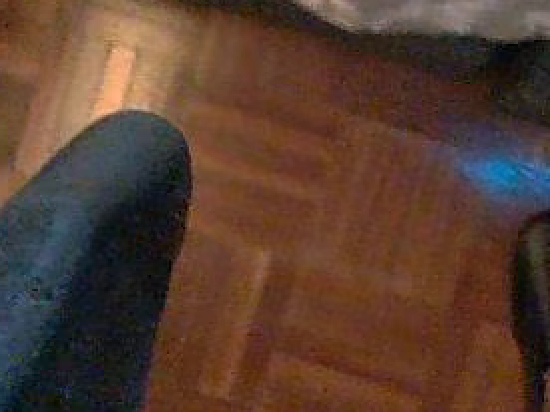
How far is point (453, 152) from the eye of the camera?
2.143 ft

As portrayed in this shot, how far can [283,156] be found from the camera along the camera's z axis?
0.68 metres

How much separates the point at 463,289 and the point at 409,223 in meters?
0.07

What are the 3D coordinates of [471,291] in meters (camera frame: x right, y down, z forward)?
(0.161, 0.070, 0.666)

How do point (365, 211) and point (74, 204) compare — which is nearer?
point (74, 204)

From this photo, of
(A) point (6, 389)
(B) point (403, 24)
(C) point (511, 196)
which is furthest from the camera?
(C) point (511, 196)

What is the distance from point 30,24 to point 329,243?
31.1cm

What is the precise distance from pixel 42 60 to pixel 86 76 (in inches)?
1.56

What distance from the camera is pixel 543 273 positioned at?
2.048 ft

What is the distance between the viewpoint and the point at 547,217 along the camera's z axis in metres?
0.64

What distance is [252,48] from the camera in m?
0.67

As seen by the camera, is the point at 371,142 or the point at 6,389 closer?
the point at 6,389

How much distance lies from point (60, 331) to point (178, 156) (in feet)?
0.11

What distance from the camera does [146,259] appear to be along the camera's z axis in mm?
90

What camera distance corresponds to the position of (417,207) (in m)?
0.67

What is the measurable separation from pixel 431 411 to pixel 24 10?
1.564 feet

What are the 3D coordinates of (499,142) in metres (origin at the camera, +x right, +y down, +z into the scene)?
(0.182, -0.052, 0.645)

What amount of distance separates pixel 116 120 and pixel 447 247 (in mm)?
590

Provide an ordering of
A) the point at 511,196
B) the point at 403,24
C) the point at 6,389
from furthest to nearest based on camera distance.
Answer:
the point at 511,196, the point at 403,24, the point at 6,389

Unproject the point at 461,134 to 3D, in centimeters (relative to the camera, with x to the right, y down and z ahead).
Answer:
(15.2, -5.9, 65.0)

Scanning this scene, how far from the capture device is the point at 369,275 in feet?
2.23

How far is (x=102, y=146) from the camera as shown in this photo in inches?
3.61

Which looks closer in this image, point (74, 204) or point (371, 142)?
point (74, 204)
